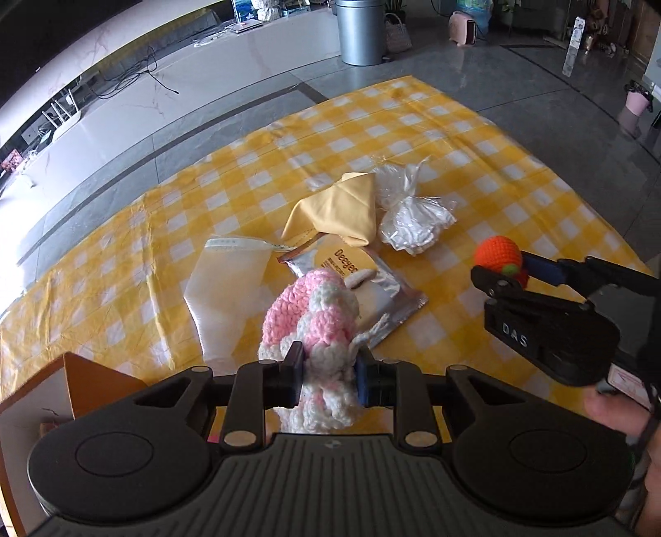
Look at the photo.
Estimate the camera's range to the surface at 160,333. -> 0.294 metres
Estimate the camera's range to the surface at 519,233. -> 0.310 metres
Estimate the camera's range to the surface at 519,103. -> 1.103 metres
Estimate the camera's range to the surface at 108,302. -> 0.320 metres
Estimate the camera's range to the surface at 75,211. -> 1.066 metres
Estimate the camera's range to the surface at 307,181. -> 0.373 metres
